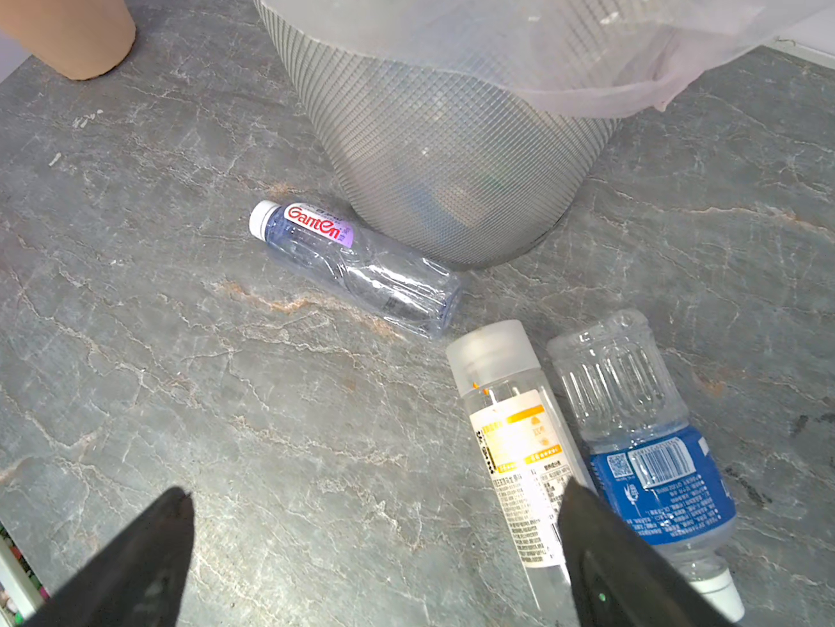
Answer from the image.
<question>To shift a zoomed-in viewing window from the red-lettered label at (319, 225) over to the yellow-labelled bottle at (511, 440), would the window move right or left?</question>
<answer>Right</answer>
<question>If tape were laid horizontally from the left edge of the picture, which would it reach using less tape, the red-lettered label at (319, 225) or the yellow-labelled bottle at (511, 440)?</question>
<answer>The red-lettered label</answer>
